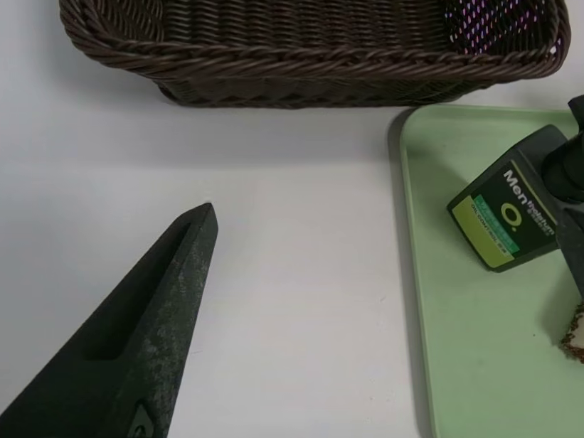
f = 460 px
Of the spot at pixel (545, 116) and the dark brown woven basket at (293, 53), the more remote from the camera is the spot at pixel (545, 116).
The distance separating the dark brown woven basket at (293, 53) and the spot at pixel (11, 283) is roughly 22.0 cm.
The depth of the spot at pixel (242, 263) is 31.4 cm.
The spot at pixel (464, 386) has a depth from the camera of 29.3 cm.
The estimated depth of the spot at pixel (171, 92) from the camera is 32.3 cm.
